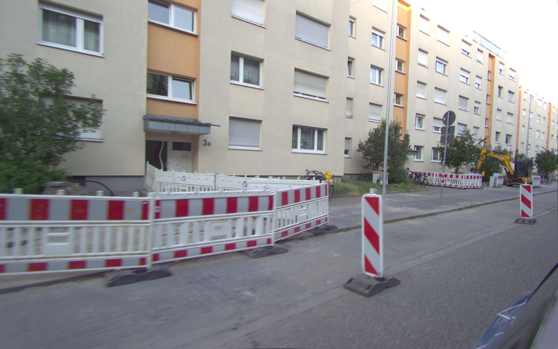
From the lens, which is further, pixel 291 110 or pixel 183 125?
pixel 291 110

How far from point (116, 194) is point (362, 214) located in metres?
8.51

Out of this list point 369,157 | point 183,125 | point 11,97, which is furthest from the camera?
point 369,157

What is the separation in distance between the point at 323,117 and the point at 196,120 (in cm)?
698

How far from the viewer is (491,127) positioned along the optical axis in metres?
35.1

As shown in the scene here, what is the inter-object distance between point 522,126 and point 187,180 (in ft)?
193

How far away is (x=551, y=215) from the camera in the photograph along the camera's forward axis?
33.6 feet

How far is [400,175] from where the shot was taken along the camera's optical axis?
62.5ft

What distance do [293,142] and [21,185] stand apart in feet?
36.7

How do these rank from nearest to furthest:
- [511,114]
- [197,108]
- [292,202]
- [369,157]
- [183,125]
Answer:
[292,202]
[183,125]
[197,108]
[369,157]
[511,114]

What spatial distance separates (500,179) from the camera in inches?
992

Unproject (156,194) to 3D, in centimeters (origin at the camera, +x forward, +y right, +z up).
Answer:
(912, -375, -70)

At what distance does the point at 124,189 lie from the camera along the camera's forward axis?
10505 millimetres

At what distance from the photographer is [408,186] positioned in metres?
17.4

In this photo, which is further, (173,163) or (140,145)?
(173,163)

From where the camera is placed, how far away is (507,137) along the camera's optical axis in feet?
122

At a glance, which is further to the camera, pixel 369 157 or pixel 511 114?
pixel 511 114

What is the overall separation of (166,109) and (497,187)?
2482 centimetres

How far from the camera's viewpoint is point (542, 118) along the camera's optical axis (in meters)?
54.2

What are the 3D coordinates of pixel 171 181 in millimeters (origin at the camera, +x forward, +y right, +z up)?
(8930, -3199, -321)

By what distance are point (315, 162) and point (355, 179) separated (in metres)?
4.19

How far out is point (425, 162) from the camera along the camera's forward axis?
86.6 ft

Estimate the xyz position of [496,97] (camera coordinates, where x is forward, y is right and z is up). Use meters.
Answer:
(34.78, 26.62, 8.51)
